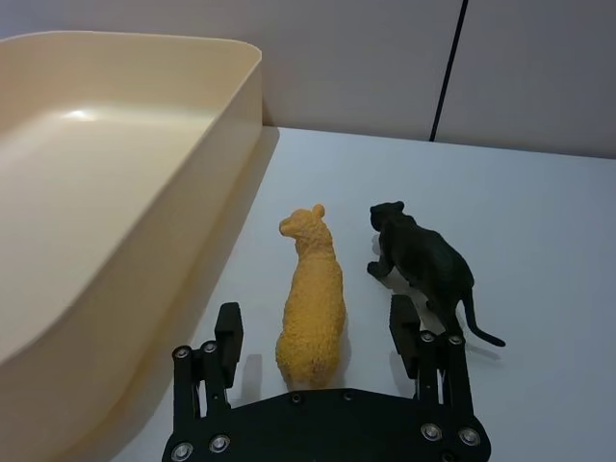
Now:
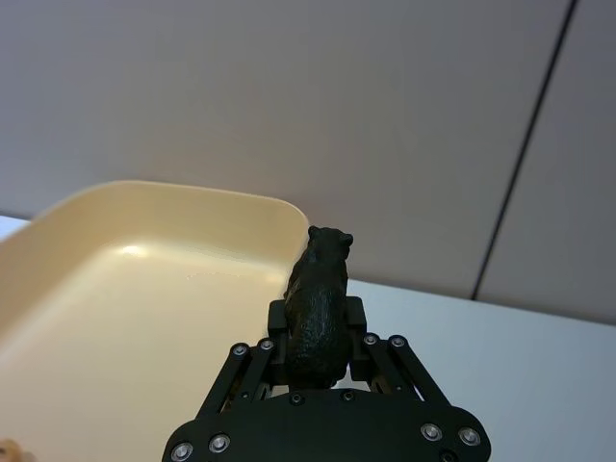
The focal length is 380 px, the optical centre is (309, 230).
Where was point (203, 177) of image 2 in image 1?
[146, 22]
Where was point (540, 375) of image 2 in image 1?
[490, 192]
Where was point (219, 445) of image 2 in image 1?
on the gripper
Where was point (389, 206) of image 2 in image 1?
[343, 40]
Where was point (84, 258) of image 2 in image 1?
[22, 118]
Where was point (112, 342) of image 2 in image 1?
[62, 186]
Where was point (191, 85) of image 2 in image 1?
out of view
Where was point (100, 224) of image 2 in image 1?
[37, 83]
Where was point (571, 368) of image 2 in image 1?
[518, 185]
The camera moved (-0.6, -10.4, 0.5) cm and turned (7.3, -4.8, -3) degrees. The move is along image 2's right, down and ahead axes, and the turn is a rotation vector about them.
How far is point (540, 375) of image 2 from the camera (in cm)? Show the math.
Same point in image 1: (490, 192)
Lens distortion: small
Without the rotation = (490, 192) rotated by (-7.3, 4.8, 3) degrees = (531, 251)
Disparity in y = 251 - 375 = -124 px
Pixels from centre = 251 - 230 = 21 px
Depth = (focal length * move down - pixels from centre * move ahead) / disparity = (380 * (-10.4) - 21 * 0.5) / (-124) = (-3952 - 10.5) / (-124) = -3962.5 / (-124) = 32.0 cm
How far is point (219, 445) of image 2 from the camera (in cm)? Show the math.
Same point in image 1: it moves with the camera, so can't triangulate
Depth ~ 10.0 cm
